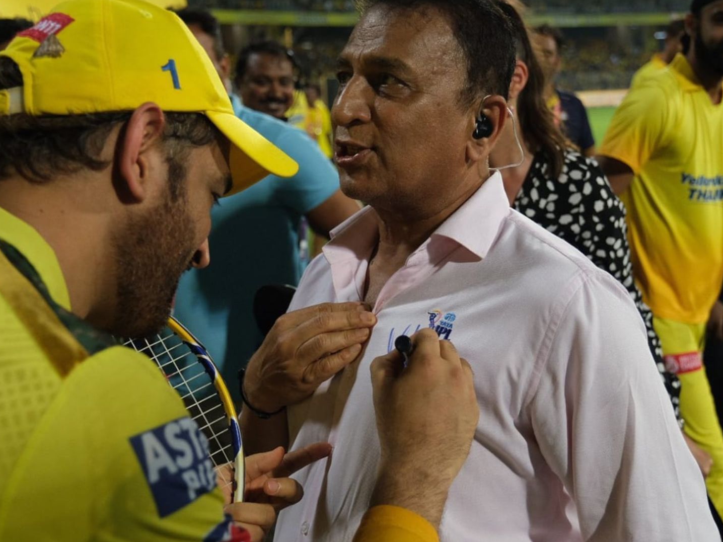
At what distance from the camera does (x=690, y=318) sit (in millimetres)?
4073

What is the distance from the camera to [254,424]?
75.8 inches

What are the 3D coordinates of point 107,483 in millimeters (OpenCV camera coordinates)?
(-282, 237, 946)

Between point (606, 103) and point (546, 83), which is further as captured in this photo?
point (606, 103)

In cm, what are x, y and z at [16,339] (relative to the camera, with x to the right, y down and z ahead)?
(-39, 8, 96)

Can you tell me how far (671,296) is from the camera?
13.3 ft

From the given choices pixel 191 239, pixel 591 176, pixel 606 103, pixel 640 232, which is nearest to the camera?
pixel 191 239

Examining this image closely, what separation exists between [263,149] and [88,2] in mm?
366

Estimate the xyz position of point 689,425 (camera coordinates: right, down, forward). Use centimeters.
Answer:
(140, 66, 373)

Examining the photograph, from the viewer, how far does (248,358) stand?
3.22m

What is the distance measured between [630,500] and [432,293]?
20.3 inches

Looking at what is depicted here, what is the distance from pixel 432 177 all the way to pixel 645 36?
4328 cm

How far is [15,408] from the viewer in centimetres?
92

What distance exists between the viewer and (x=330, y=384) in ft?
5.75

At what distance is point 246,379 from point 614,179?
8.54 ft

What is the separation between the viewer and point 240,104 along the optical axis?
3489mm

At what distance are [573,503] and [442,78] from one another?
869 mm

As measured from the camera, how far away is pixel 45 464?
0.91 metres

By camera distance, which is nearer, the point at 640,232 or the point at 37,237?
the point at 37,237

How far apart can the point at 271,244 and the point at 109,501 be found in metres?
2.32

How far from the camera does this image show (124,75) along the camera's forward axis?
1279mm

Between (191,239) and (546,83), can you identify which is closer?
(191,239)

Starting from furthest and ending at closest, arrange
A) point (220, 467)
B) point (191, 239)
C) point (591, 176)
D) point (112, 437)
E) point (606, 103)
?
point (606, 103), point (591, 176), point (220, 467), point (191, 239), point (112, 437)
